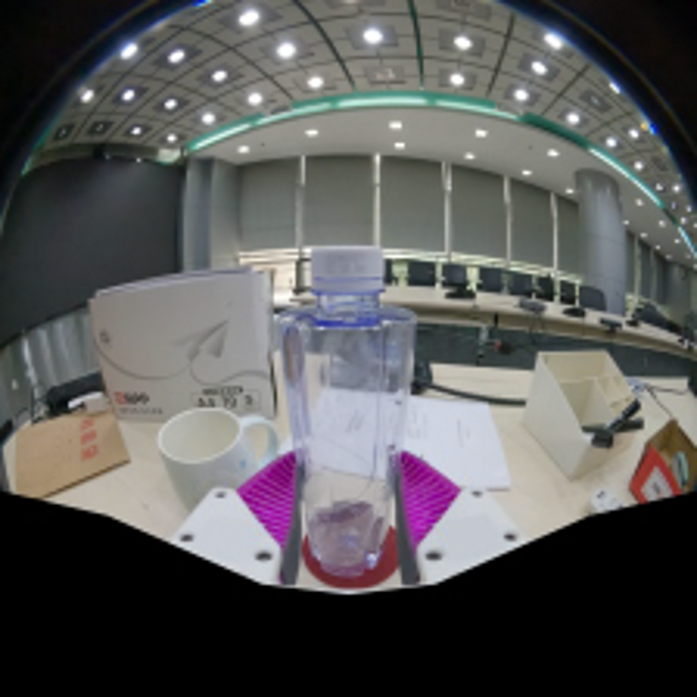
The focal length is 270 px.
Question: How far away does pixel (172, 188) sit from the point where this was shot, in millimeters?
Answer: In camera coordinates, pixel (172, 188) has a depth of 3026 mm.

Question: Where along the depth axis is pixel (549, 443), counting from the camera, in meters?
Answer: From the lens, pixel (549, 443) is about 0.288 m away.

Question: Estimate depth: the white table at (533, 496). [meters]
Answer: Seen from the camera, the white table at (533, 496) lies at a depth of 0.223 m.

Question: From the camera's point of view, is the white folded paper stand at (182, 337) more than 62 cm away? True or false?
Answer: False.

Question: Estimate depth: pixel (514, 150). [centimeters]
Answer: The estimated depth of pixel (514, 150) from the camera is 275.9 cm.

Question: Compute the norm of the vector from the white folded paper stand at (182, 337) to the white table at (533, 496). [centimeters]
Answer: The distance of the white folded paper stand at (182, 337) from the white table at (533, 496) is about 49.3 cm.

